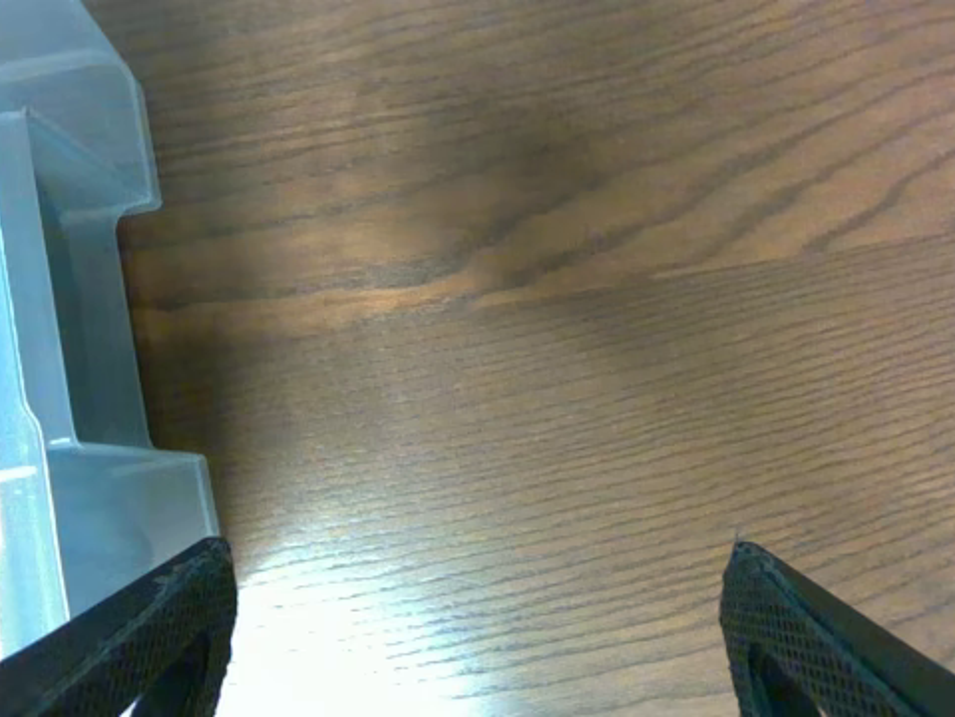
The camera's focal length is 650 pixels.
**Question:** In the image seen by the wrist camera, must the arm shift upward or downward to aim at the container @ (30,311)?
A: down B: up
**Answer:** B

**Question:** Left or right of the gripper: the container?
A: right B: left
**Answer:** B

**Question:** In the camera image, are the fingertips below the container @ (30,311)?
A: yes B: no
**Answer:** A

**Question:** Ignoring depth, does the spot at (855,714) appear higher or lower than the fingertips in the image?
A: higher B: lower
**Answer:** B

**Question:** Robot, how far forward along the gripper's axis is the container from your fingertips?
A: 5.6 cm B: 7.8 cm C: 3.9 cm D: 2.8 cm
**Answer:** A

